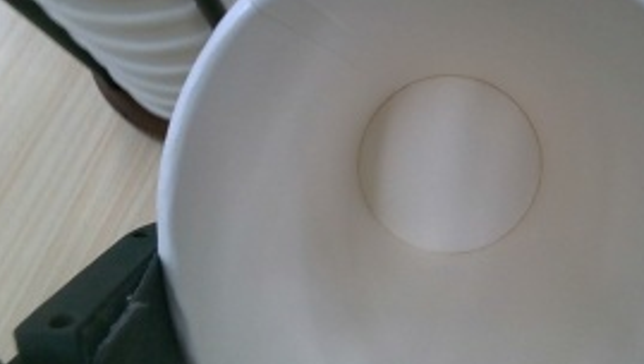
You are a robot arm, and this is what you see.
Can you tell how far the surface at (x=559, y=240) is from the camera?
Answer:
104 mm
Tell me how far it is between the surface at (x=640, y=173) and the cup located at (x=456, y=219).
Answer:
53 mm
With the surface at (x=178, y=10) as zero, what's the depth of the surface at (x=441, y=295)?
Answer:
-34 mm
